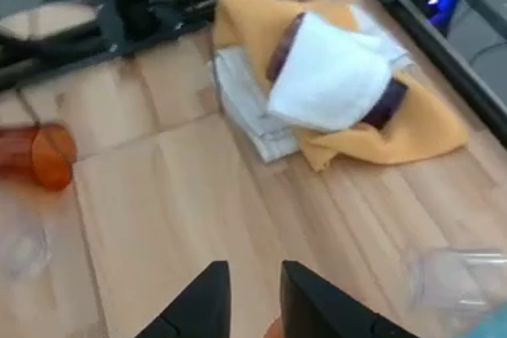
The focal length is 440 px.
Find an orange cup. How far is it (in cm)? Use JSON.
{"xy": [24, 153], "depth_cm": 52.1}
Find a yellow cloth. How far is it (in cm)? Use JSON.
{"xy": [423, 132], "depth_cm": 53.9}
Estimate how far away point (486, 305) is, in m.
0.447
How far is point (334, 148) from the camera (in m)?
0.519
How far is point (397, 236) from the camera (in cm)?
49.4
